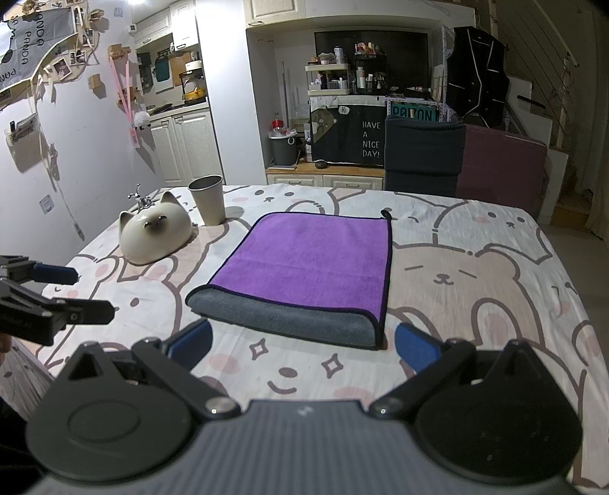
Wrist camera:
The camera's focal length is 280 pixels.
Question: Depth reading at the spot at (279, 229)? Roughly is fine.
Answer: 59 cm

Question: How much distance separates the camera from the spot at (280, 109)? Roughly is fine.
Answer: 237 cm

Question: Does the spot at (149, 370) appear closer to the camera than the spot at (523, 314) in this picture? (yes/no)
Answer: Yes

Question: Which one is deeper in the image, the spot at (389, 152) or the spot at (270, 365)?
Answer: The spot at (389, 152)

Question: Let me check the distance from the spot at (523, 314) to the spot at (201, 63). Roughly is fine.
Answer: 264 cm

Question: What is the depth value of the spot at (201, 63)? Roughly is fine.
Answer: 189 cm

